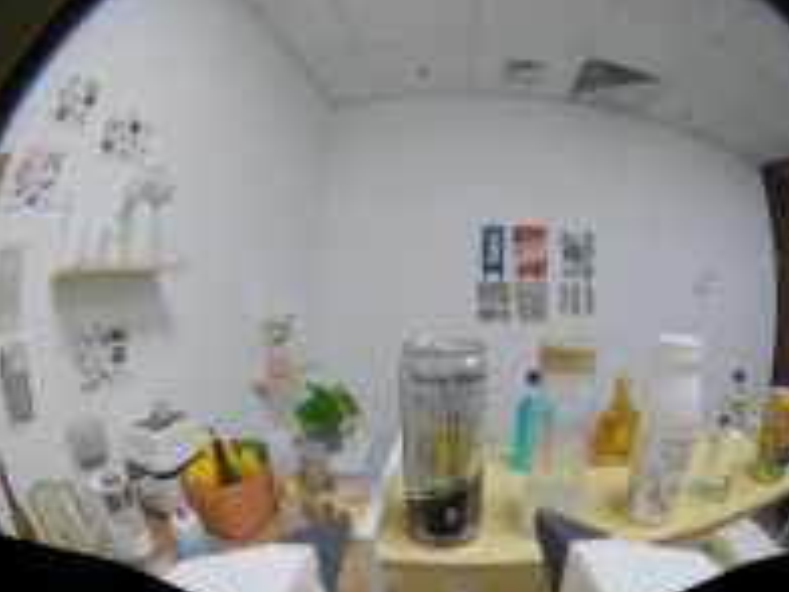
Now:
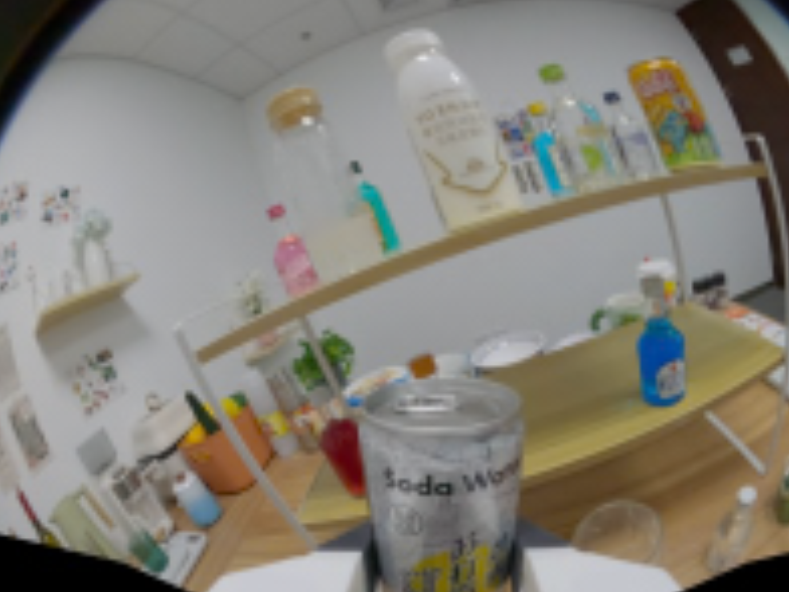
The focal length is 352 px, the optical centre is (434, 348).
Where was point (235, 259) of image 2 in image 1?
[275, 276]
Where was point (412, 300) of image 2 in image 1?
hidden
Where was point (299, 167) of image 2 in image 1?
[563, 444]
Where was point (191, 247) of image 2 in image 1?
[239, 249]
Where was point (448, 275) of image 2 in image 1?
hidden
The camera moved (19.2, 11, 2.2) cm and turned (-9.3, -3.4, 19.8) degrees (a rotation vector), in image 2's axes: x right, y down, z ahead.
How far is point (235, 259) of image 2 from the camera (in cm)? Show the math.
In image 1: (275, 276)
Lens distortion: too large to triangulate
Depth by eye ≈ 143.3 cm
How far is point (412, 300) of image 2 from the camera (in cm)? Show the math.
In image 1: hidden, so can't triangulate
Depth by eye ≈ 206.6 cm
